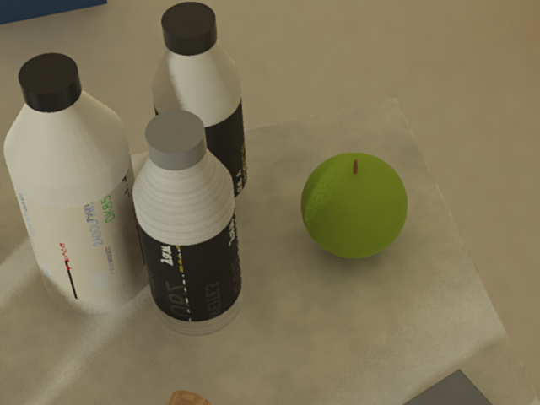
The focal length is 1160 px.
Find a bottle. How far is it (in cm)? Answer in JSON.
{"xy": [75, 189], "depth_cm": 60.2}
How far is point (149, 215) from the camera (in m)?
0.60
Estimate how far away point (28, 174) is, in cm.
60.1
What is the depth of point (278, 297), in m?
0.69
